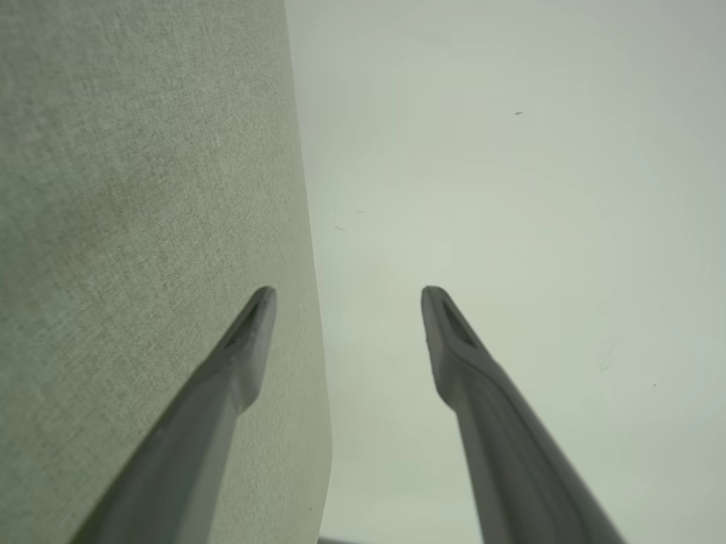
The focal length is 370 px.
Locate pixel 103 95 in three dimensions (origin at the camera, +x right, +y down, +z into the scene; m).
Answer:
(-0.080, -0.054, 0.105)

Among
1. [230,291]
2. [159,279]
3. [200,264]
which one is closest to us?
[159,279]

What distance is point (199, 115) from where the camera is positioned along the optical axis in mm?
164

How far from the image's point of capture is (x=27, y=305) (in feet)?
0.299

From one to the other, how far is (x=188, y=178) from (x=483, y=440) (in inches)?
6.07

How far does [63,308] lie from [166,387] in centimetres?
7.2

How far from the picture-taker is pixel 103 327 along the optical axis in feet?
0.392

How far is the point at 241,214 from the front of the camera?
222mm

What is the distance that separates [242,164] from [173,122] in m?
0.075

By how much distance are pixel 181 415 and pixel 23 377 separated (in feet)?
0.210

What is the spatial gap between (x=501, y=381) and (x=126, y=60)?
0.144 metres

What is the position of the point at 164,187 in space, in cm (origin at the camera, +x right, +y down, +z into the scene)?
(-8.1, -3.4, 14.4)

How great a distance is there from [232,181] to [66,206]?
0.112 m

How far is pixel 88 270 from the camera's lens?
0.361ft

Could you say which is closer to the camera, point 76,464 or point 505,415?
point 505,415

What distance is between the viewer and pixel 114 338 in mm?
125

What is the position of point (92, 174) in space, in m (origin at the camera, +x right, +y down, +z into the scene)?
(-0.083, -0.030, 0.107)

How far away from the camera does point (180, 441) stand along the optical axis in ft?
0.203

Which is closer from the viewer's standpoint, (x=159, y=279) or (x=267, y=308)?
(x=267, y=308)

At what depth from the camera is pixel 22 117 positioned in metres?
0.082

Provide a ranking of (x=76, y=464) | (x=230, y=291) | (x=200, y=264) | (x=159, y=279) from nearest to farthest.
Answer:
(x=76, y=464) < (x=159, y=279) < (x=200, y=264) < (x=230, y=291)

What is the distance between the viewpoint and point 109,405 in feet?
0.415

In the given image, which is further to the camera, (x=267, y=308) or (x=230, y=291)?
(x=230, y=291)
